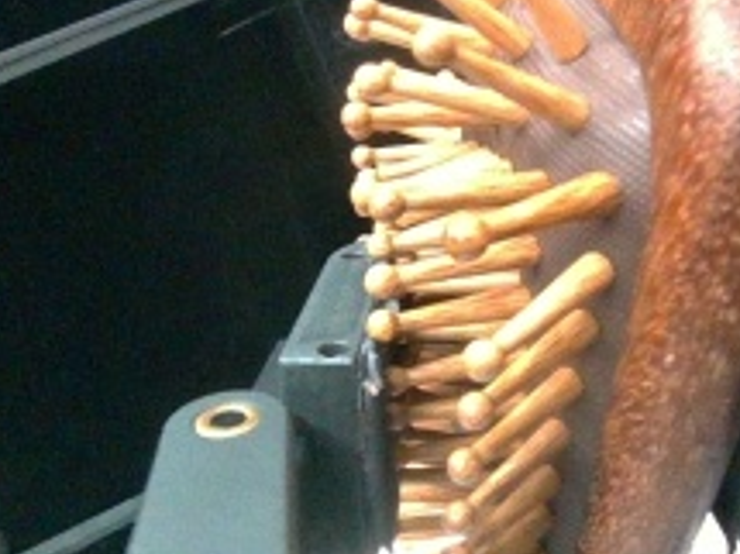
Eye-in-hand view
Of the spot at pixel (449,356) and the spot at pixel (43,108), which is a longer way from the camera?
The spot at pixel (43,108)
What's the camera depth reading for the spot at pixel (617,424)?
67 mm
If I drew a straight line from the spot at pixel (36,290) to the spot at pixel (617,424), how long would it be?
1280 mm
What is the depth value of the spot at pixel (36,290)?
1231 mm
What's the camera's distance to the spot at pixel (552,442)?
81 mm
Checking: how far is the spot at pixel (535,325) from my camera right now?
77 mm
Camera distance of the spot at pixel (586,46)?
80 mm
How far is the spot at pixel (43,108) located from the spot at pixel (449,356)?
1240 mm
